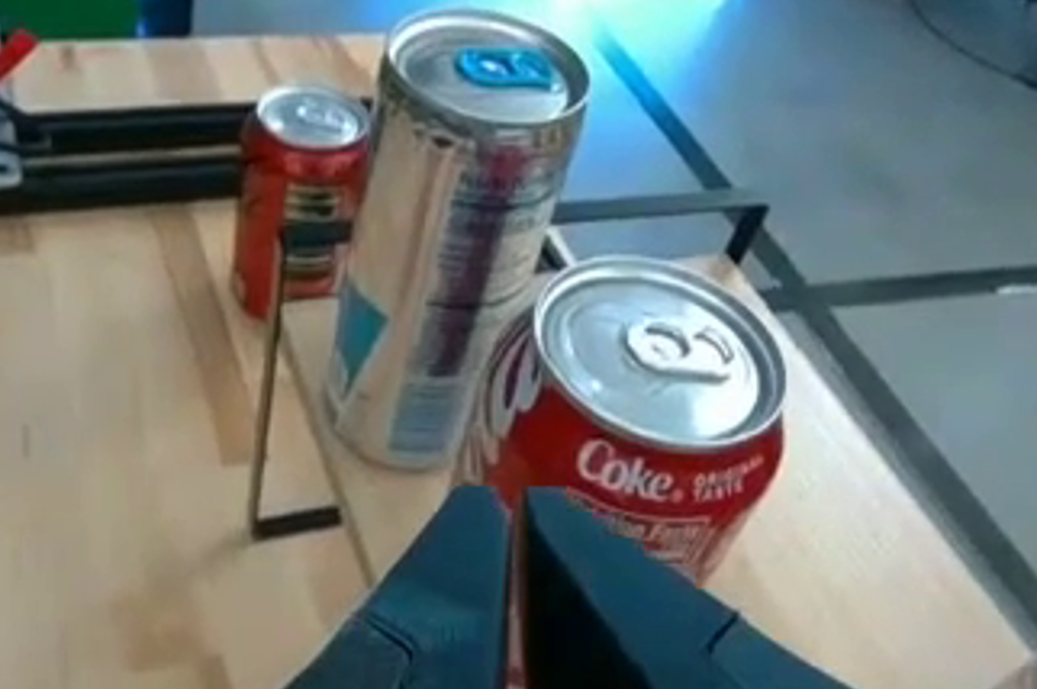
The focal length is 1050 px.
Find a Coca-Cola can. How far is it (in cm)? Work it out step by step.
Pixel: (648, 436)
Edges: (537, 352), (779, 465)
Size in pixels = √((779 − 537)² + (465 − 352)²) = 267 px
Real size ≈ 5.5 cm
Distance = focal length × real size / size in pixels = 1050 × 5.5 / 267 = 21.6 cm
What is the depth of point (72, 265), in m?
0.59
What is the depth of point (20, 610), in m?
0.44
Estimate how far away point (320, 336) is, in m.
0.37
